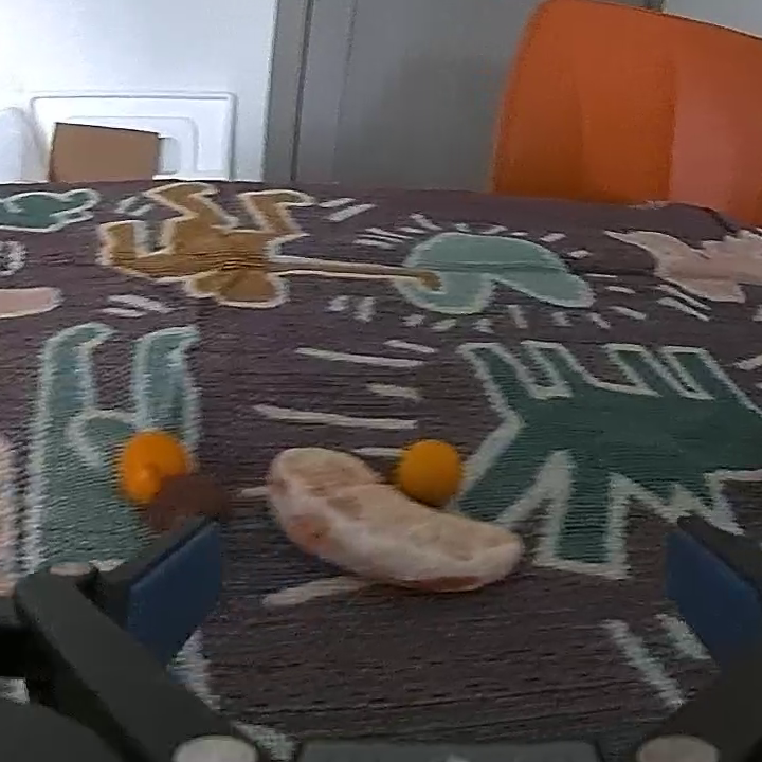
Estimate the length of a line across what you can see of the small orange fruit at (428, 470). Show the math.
True size ≈ 2.4 cm
Edge pixels: (399, 456), (459, 485)
Apparent size = √((459 - 399)² + (485 - 456)²) = 67 px
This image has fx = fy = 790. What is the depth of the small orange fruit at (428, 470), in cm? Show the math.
Distance from the camera = focal length × true size / apparent size = 790 × 2.4 / 67 = 28.3 cm
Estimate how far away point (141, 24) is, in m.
1.497
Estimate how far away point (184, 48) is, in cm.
154.8
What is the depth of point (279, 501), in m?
0.250
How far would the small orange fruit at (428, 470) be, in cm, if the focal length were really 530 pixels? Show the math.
Distance from the camera = focal length × true size / apparent size = 530 × 2.4 / 67 = 19.0 cm
